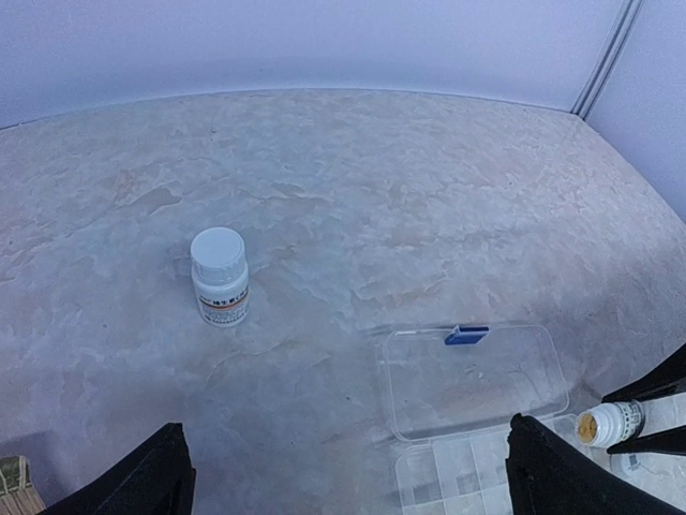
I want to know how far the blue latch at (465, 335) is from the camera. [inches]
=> 9.4
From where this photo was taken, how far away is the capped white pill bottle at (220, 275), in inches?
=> 7.4
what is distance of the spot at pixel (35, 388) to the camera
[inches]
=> 6.5
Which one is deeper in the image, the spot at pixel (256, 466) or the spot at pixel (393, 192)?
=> spot at pixel (393, 192)
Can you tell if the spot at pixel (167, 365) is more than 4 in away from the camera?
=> Yes.
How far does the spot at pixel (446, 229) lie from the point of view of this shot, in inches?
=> 12.7
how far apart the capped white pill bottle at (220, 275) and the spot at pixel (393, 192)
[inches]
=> 7.9
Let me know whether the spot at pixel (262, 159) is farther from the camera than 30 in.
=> No.
